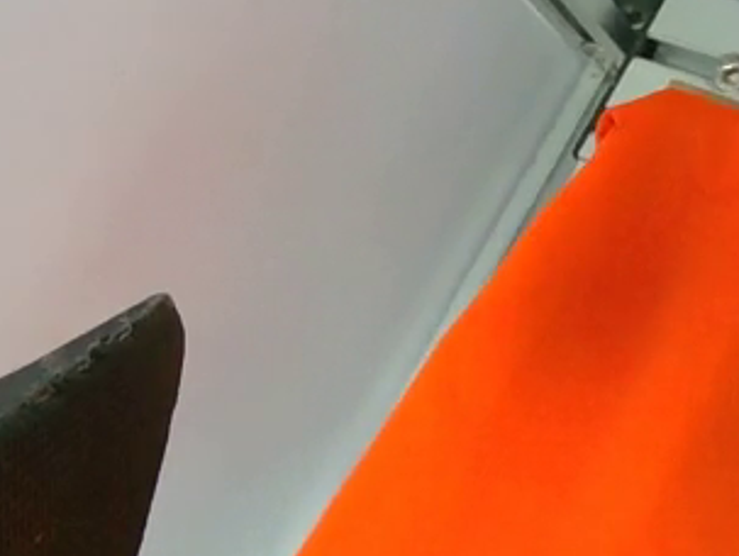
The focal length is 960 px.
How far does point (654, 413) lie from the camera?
24.3 centimetres

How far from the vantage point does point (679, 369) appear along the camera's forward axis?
24.2 centimetres

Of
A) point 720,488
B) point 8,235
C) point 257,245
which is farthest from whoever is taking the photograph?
point 257,245

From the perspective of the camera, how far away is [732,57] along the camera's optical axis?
0.937 feet

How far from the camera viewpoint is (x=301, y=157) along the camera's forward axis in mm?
294

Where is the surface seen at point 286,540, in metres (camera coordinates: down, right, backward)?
(0.093, -0.028, -0.354)

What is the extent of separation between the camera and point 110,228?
0.266 meters

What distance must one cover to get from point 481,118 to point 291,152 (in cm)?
7.7

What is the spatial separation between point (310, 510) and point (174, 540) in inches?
1.97

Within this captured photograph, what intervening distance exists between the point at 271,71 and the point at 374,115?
42 millimetres

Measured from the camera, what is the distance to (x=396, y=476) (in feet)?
0.925

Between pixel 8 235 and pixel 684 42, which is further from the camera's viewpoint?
pixel 684 42

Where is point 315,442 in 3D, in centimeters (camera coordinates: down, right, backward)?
(5.7, -1.8, -34.6)

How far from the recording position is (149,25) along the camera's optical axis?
0.248m

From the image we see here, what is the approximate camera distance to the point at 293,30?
0.274m

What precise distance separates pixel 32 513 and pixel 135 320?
0.040 m

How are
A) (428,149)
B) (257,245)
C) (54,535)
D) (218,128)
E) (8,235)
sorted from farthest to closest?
(428,149) → (257,245) → (218,128) → (8,235) → (54,535)

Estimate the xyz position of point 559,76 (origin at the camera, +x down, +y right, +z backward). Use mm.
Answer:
(-73, 69, -341)

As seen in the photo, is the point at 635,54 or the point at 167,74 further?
the point at 635,54

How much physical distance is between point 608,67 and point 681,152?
0.081 m

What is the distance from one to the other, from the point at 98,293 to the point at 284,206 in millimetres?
60

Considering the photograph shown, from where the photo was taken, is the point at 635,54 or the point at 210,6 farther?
the point at 635,54

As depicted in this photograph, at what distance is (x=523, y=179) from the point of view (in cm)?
33.5
